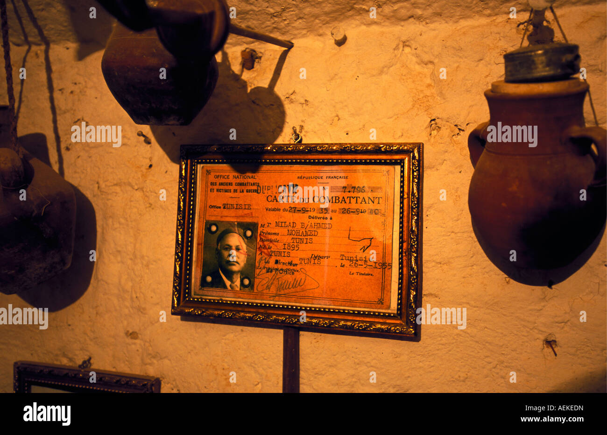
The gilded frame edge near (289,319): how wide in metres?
Maybe 0.159 m.

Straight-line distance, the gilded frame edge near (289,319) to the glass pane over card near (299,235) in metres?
Best guess: 0.056 m.

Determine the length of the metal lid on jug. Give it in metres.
close to 0.038 m

